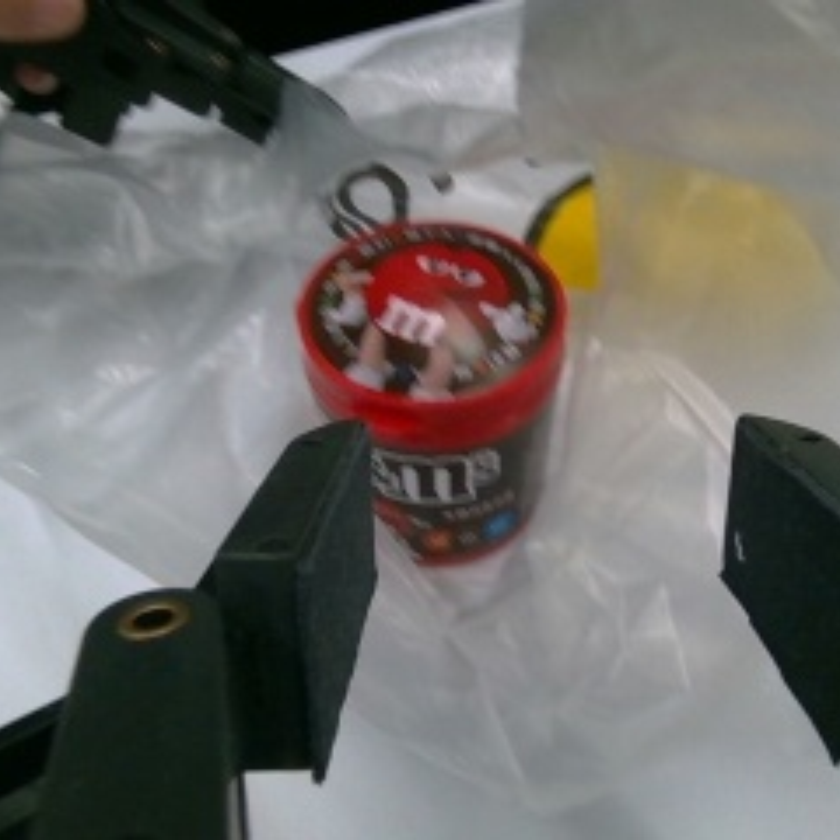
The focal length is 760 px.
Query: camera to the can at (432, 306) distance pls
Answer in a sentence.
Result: The z-distance from the camera to the can at (432, 306) is 17.8 cm.
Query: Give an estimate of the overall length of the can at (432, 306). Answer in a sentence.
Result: The object referred to as the can at (432, 306) is roughly 9.2 cm long.
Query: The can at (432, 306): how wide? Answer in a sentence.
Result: The can at (432, 306) is roughly 5.6 cm across.
